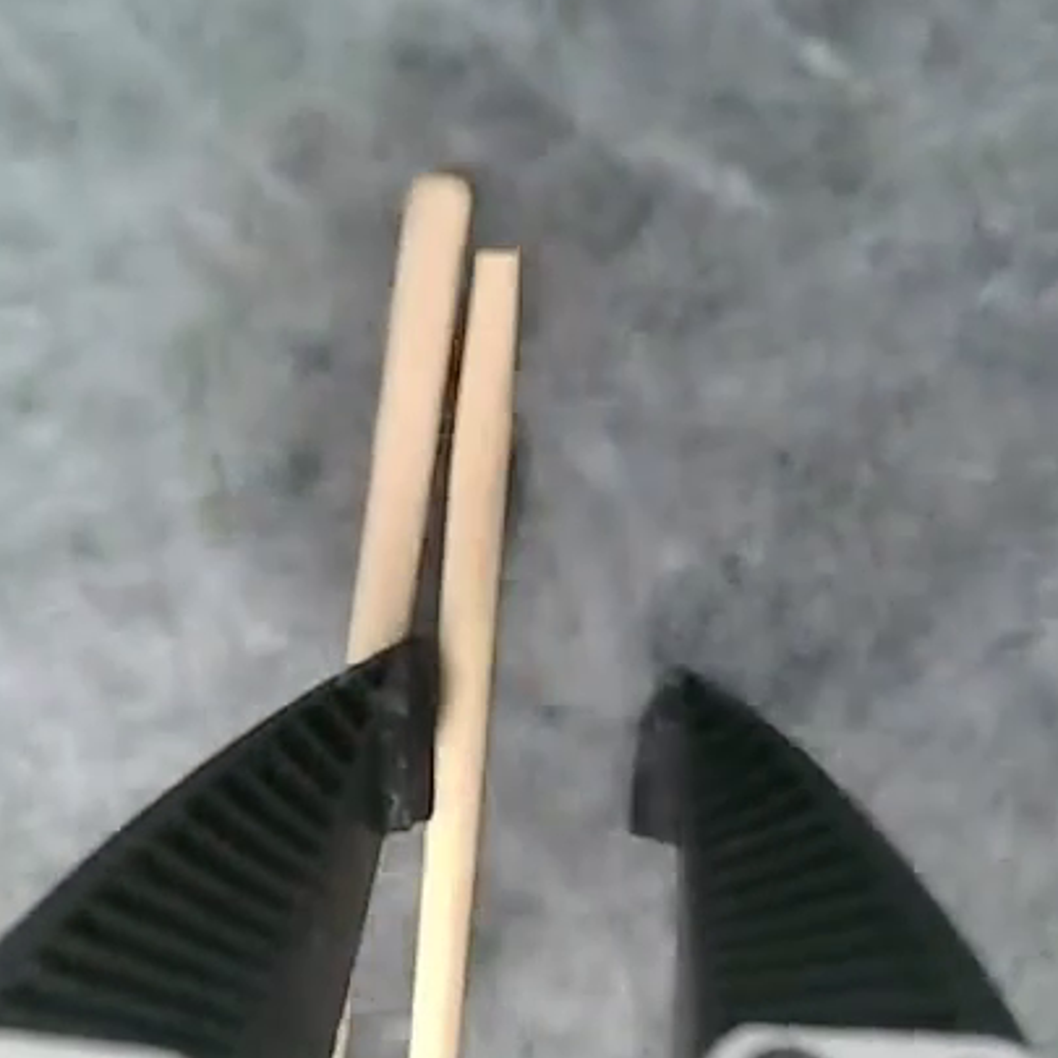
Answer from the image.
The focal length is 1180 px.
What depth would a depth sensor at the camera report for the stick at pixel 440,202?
~104 mm
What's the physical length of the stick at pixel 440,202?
~48 mm
